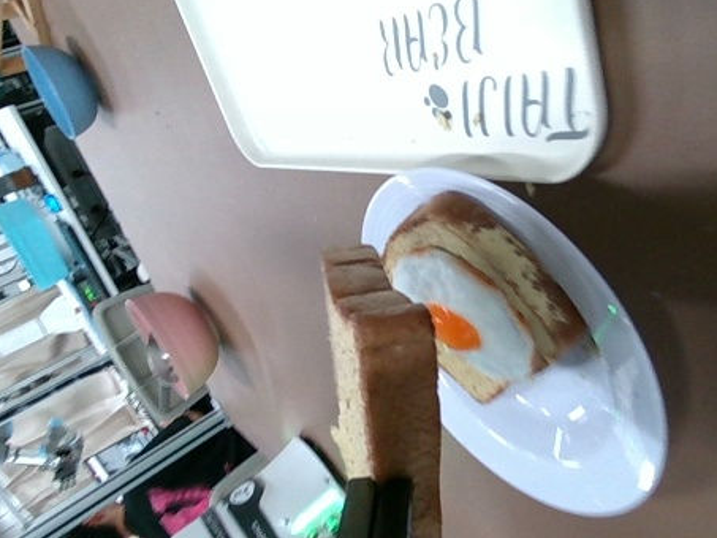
- In terms of distance from the camera, does the point at 611,502 exceed the point at 295,111? Answer yes or no.
= no
- I need the actual distance from the plate at 606,445 to the egg slice at 481,309, not the on-screen one. Measure in m. Roughly is fine. Number only.
= 0.10
- Of the two, the point at 269,48 and the egg slice at 481,309, which is closest to the camera?
= egg slice at 481,309
